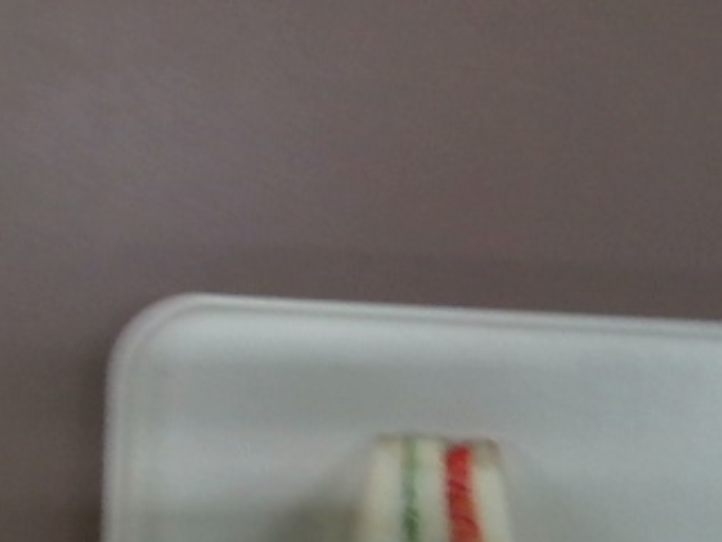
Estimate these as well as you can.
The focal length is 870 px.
**Question:** Can you tell if the surface at <597, 482> is more than 7 inches away from the camera? Answer yes or no.
**Answer:** yes

**Question:** Given 23 inches, is the surface at <1, 241> nearer the camera than that? Answer yes or no.
**Answer:** yes

**Question:** Between the surface at <702, 466> and the surface at <1, 241>, how far is it in inches? Digits only.
**Answer:** 11.4

**Question:** If I'm looking through this camera, how far away is the surface at <576, 190> in inches? Digits only.
**Answer:** 13.8

**Question:** Camera distance of the surface at <702, 466> in inches? Digits only.
**Answer:** 14.1

**Question:** Camera distance of the surface at <565, 16> in inches? Digits only.
**Answer:** 13.7

**Question:** The surface at <606, 349> is how far from the camera in inches? Digits only.
**Answer:** 13.8

